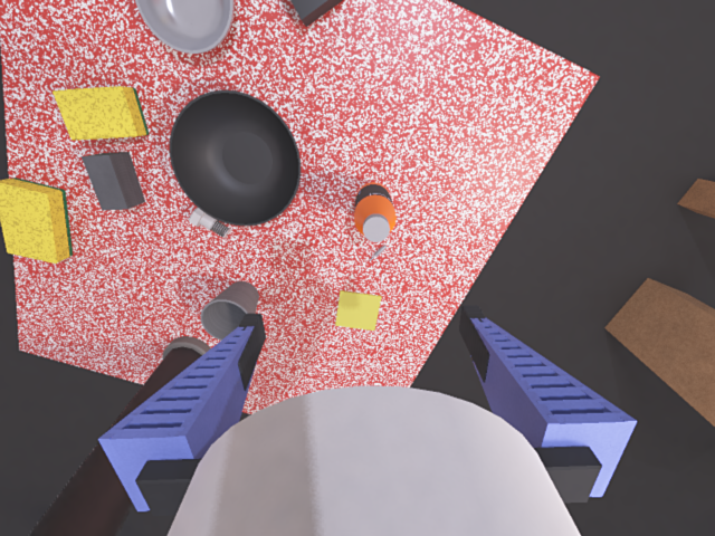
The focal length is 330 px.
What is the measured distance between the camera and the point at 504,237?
1.20 meters

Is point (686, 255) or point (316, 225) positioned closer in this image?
point (316, 225)

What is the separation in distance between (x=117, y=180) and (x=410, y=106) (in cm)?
40.8

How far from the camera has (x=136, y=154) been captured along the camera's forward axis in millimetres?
478

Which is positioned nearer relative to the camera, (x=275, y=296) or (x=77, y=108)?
(x=77, y=108)

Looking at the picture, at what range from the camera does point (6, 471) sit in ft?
5.96

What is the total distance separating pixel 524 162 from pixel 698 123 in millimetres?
1036

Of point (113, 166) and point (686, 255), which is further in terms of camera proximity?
point (686, 255)

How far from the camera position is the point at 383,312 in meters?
0.58

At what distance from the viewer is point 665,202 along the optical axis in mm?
1140

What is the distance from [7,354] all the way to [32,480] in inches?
36.34

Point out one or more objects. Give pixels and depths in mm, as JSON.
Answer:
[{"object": "plug", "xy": [379, 251], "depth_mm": 529}, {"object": "bottle", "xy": [374, 212], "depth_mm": 386}, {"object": "bolt", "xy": [208, 222], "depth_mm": 494}, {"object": "sponge", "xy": [102, 113], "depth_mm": 427}, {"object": "cup", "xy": [227, 313], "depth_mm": 556}, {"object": "block", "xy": [114, 180], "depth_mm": 452}]

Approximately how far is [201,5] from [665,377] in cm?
153.5

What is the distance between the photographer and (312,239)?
0.53 meters

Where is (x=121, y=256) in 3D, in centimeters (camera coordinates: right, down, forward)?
(-38.7, -1.9, 54.6)

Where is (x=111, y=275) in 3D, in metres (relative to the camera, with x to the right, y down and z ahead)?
(-0.415, 0.012, 0.562)

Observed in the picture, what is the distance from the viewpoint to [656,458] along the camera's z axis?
5.565 ft

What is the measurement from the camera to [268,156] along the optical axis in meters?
0.47
